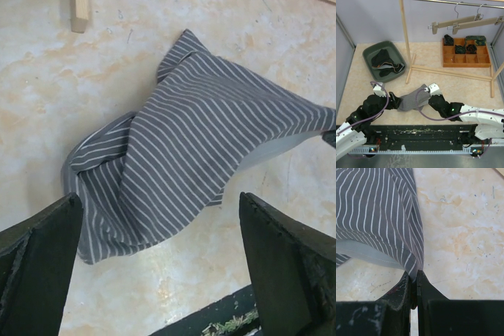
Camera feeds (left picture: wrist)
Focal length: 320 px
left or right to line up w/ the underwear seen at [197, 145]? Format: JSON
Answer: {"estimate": "right"}
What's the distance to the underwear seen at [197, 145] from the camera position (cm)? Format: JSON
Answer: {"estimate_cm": 26.3}
